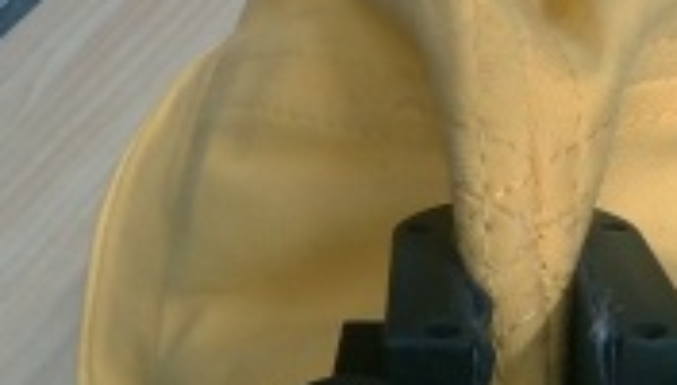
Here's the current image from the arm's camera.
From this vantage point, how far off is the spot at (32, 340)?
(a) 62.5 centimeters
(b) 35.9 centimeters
(b) 35.9 centimeters
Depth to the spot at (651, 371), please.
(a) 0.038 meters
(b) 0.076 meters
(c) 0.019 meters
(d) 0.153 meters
(b) 0.076 meters
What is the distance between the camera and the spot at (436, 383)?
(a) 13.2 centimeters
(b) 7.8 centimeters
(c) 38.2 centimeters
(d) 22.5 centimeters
(b) 7.8 centimeters
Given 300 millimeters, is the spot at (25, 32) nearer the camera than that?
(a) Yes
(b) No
(b) No
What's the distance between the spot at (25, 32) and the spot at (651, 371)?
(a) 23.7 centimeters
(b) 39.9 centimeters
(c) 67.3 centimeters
(b) 39.9 centimeters
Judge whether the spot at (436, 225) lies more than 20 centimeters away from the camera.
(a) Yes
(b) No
(b) No
